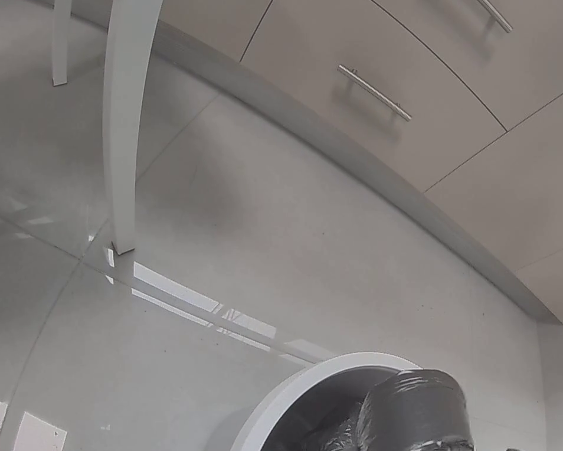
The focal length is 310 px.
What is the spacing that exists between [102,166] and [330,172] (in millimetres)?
452

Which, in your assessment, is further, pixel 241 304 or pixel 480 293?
pixel 480 293

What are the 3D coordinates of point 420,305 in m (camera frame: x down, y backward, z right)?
(0.170, -0.611, 0.304)

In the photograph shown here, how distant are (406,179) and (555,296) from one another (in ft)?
2.030

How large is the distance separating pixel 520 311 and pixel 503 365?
0.986 feet

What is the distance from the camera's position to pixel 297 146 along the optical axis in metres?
0.698

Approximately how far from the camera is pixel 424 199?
2.281ft

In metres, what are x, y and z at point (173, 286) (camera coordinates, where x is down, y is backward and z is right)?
(0.079, -0.423, -0.152)

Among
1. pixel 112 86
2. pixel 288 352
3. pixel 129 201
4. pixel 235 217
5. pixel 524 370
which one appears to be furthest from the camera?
pixel 524 370

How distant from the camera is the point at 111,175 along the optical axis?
0.962ft

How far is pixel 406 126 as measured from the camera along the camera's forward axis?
0.543 m

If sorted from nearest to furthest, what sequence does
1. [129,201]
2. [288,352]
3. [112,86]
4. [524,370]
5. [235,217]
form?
1. [112,86]
2. [129,201]
3. [288,352]
4. [235,217]
5. [524,370]

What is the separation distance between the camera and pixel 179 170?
53.3 cm

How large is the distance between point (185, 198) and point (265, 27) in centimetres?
31.6

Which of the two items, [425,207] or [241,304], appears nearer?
[241,304]

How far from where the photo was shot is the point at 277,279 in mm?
498

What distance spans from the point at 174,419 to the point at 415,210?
68.9 cm

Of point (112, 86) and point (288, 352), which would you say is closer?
point (112, 86)

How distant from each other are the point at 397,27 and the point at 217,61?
364mm

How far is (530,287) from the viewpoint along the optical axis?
2.245 feet

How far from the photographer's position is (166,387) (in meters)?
0.344

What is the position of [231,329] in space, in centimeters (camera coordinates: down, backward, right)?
(14.2, -42.1, -7.4)

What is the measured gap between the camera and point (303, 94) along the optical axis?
1.889ft
